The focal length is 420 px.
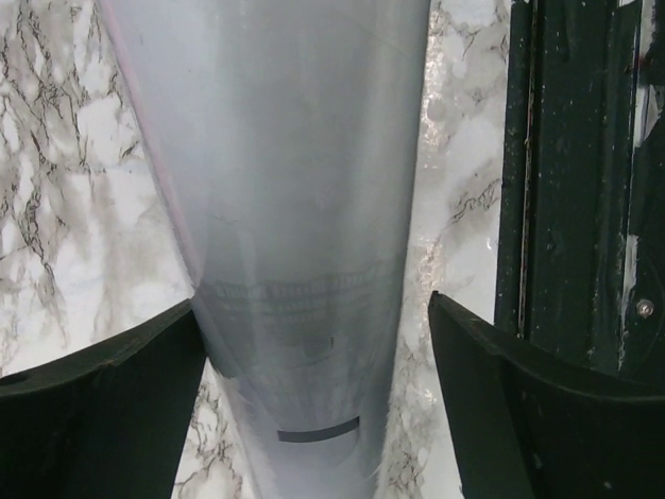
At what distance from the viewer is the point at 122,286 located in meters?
0.274

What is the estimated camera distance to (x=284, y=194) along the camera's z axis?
0.329 feet

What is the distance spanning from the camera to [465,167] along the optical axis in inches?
10.61

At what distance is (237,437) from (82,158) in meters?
0.210

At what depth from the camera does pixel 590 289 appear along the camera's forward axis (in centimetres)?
27.6

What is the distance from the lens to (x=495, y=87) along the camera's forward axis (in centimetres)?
26.6

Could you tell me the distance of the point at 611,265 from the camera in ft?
0.899

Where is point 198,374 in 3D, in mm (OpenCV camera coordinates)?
(-44, 41, 135)

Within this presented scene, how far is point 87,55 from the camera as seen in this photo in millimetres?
263

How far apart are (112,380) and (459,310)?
0.093 m

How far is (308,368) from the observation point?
0.128 m

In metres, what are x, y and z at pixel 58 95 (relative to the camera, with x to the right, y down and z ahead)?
(-0.174, -0.098, 0.265)

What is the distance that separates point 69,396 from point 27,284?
25.4cm

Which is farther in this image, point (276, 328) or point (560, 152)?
point (560, 152)

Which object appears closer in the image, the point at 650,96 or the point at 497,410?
the point at 497,410

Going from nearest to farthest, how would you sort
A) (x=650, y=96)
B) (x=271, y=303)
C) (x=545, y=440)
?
(x=545, y=440)
(x=271, y=303)
(x=650, y=96)

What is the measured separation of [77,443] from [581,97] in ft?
1.033

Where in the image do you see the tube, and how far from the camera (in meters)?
[299,206], 0.103 meters
